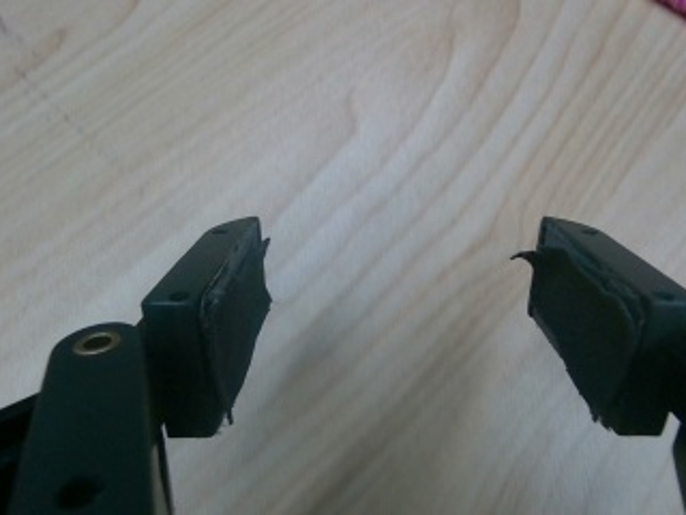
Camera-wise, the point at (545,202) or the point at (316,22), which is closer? point at (545,202)
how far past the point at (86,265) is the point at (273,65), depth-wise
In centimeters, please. 2.7
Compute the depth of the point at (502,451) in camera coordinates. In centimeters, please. 11.9
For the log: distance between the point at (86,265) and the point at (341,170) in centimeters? 8.3
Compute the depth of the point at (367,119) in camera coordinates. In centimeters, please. 16.0
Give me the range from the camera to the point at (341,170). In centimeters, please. 15.2
